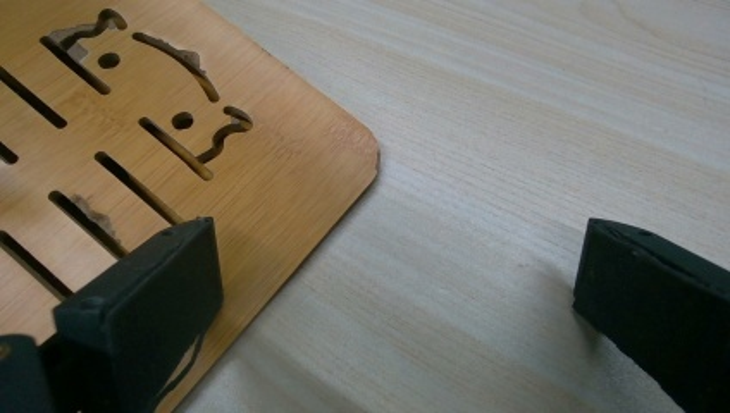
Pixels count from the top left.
The z-distance from the camera to pixel (377,88) is thirteen centimetres.
In this image, the depth of pixel (381,55) is roughly fourteen centimetres.
The distance between the lens and pixel (250,117) is eleven centimetres.
The z-distance from the camera to pixel (334,388) is nine centimetres.
Looking through the camera, pixel (30,42) is about eleven centimetres away.
